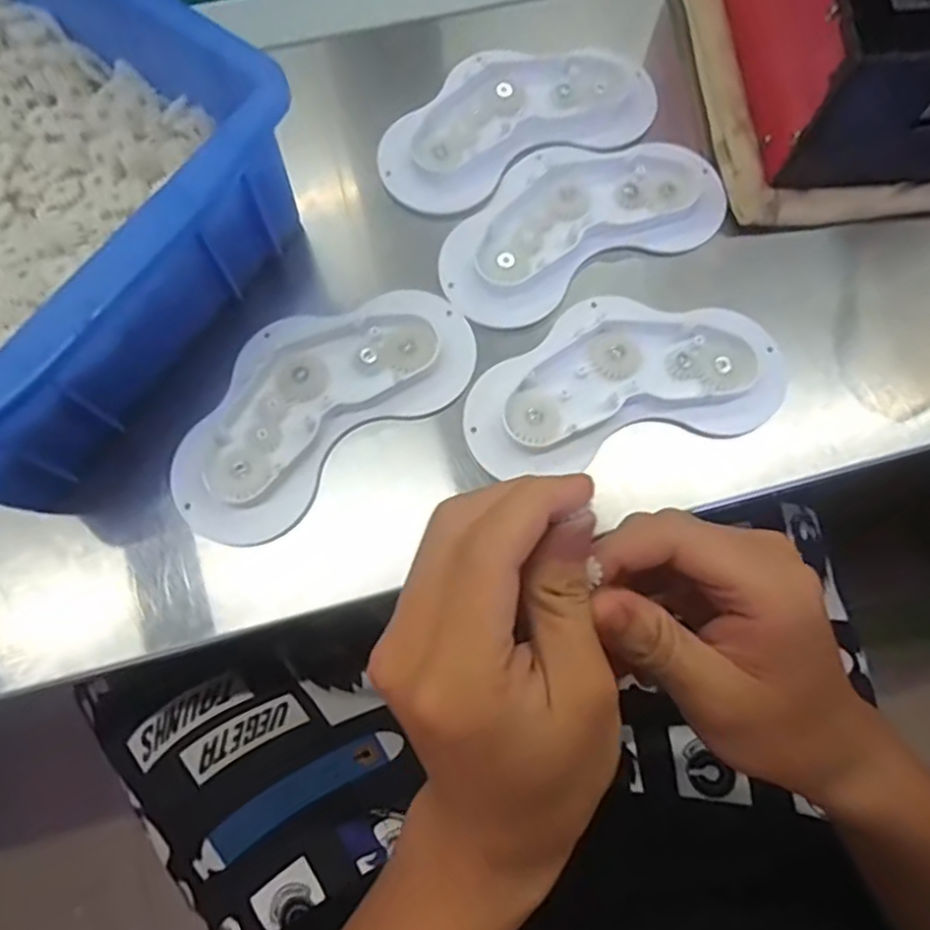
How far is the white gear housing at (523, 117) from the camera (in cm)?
34.7
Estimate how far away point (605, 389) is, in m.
0.301
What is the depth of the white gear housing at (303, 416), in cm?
30.1
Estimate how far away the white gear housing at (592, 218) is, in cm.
33.1
